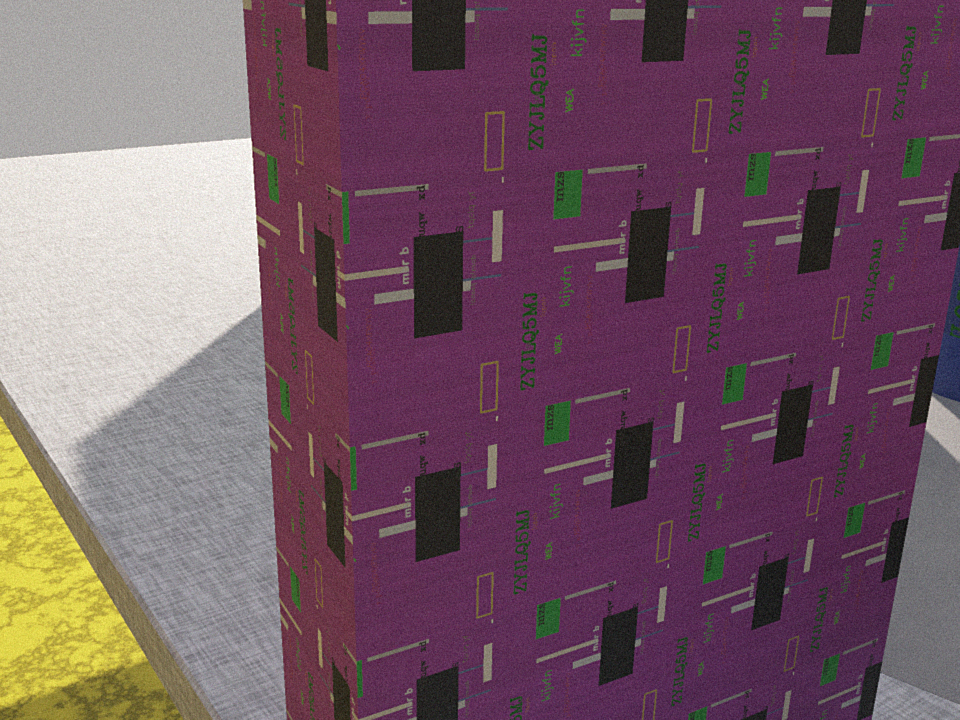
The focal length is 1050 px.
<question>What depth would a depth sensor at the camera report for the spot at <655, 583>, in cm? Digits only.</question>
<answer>29.8</answer>
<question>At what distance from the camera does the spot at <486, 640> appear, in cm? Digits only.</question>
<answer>27.3</answer>
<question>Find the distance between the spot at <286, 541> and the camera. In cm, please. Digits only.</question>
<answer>29.3</answer>
